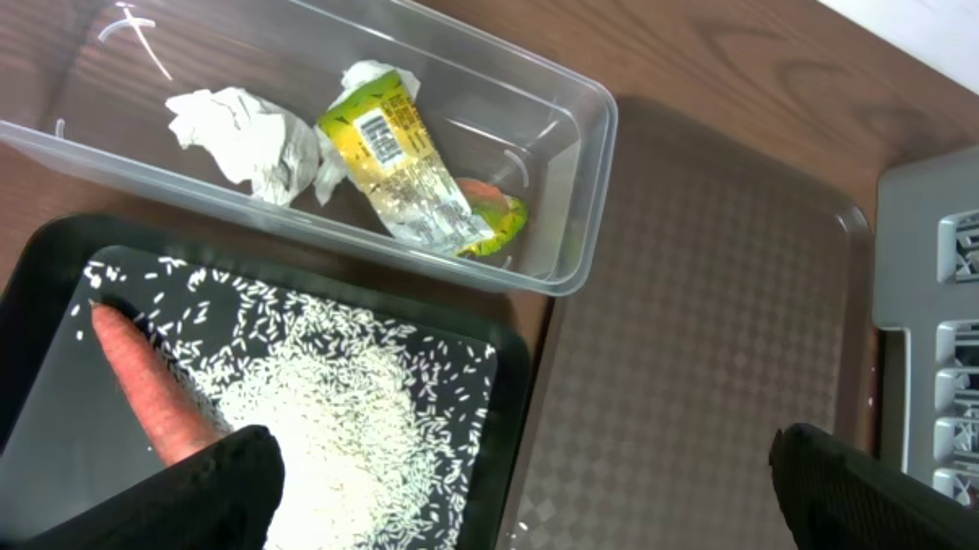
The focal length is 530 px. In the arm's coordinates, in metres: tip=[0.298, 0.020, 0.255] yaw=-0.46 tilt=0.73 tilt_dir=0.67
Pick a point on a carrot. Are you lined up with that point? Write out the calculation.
Carrot: at (182, 433)
Where the gripper would land, going straight down: (375, 390)
Gap right in the image ≈ -0.102 m
Gap up in the image ≈ -0.022 m
Image right, in the arm's axes = (cos(yaw), sin(yaw)) = (cos(-0.46), sin(-0.46)) = (0.896, -0.444)
Image up, in the arm's axes = (-sin(yaw), cos(yaw)) = (0.444, 0.896)
Move = gap right × image right + gap up × image up = -0.102 × (0.896, -0.444) + (-0.022) × (0.444, 0.896) = (-0.101, 0.026) m
Goal = tip + move = (0.298, 0.020) + (-0.101, 0.026) = (0.197, 0.046) m
Distance to move = √((-0.101)² + 0.026²) = 0.104 m
Lined up (within 0.02 m)? 0.104 ≥ 0.02, so no
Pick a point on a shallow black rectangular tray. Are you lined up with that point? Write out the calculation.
Shallow black rectangular tray: at (77, 235)
Where the gripper would land, going straight down: (375, 390)
Gap right in the image ≈ -0.169 m
Gap up in the image ≈ 0.085 m
Image right, in the arm's axes = (cos(yaw), sin(yaw)) = (cos(-0.46), sin(-0.46)) = (0.896, -0.444)
Image up, in the arm's axes = (-sin(yaw), cos(yaw)) = (0.444, 0.896)
Move = gap right × image right + gap up × image up = -0.169 × (0.896, -0.444) + 0.085 × (0.444, 0.896) = (-0.114, 0.151) m
Goal = tip + move = (0.298, 0.020) + (-0.114, 0.151) = (0.184, 0.171) m
Distance to move = √((-0.114)² + 0.151²) = 0.189 m
Lined up (within 0.02 m)? 0.189 ≥ 0.02, so no
